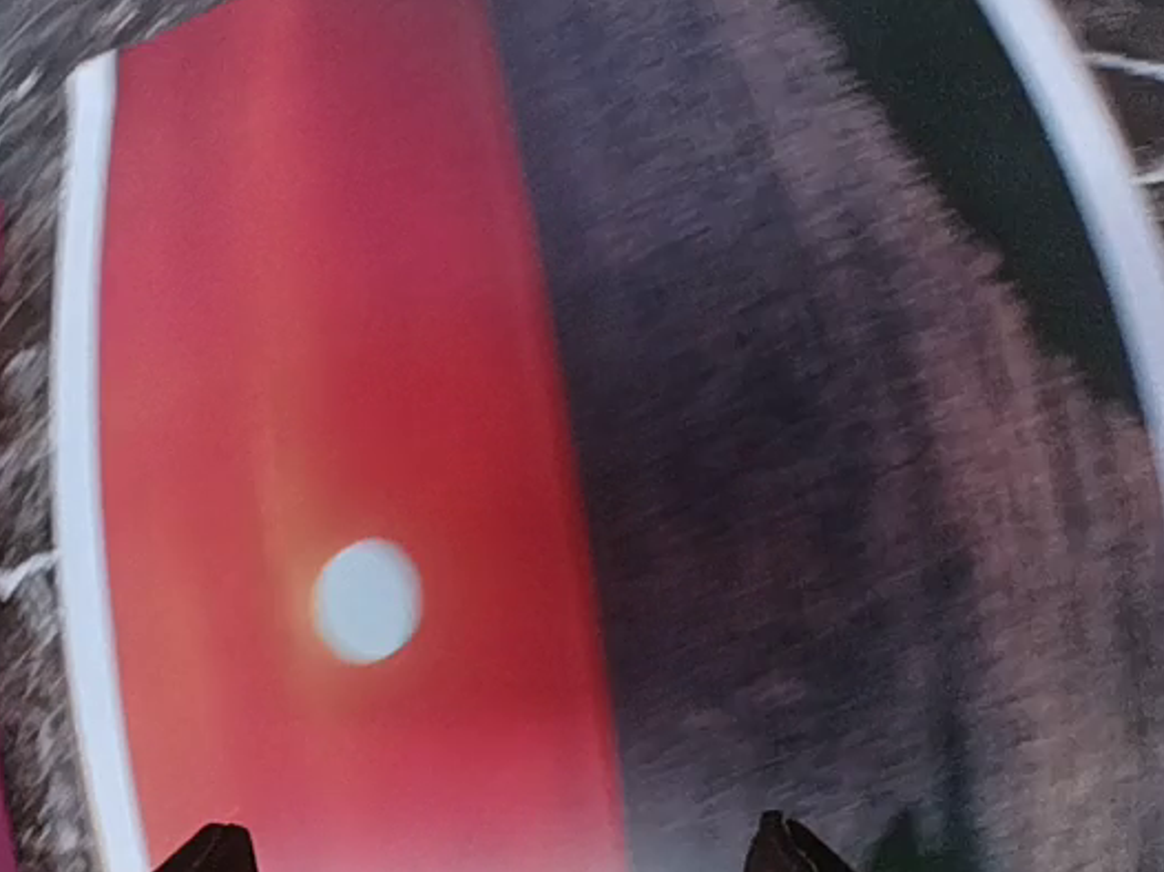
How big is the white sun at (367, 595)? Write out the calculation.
Actual size ≈ 2.8 cm
Opposite edges: (367, 541), (367, 662)
Apparent size = 662 - 541 = 121 px
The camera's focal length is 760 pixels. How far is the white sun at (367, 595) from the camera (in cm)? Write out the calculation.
Distance = focal length · actual size / apparent size = 760 · 2.8 / 121 = 17.6 cm
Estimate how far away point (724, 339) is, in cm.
15.2
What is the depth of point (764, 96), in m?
0.155
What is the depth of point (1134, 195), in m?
0.127
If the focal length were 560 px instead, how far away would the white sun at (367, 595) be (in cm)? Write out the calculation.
Distance = focal length · actual size / apparent size = 560 · 2.8 / 121 = 13.0 cm
